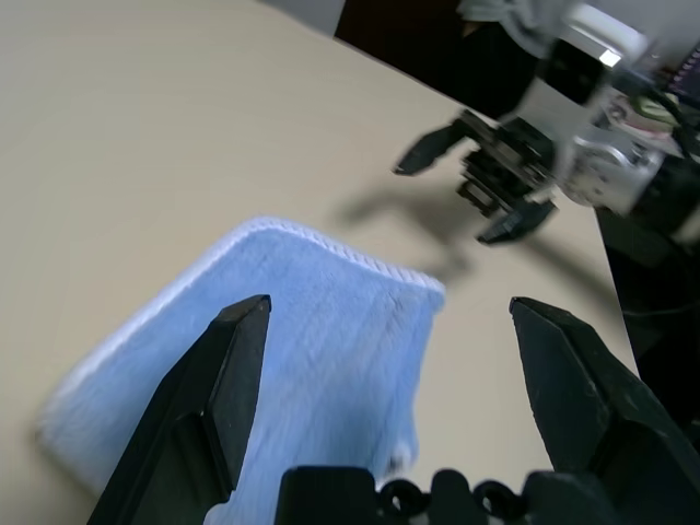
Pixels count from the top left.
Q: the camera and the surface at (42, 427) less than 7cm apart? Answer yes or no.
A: No.
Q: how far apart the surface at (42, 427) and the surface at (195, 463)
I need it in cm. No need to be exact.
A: 12
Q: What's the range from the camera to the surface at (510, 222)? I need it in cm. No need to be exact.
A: 26
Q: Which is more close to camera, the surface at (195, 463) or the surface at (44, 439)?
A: surface at (195, 463)
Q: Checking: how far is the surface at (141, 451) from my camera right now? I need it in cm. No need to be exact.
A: 7
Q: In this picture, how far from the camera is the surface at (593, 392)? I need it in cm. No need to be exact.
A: 8
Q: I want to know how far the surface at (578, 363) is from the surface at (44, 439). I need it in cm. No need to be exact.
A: 18
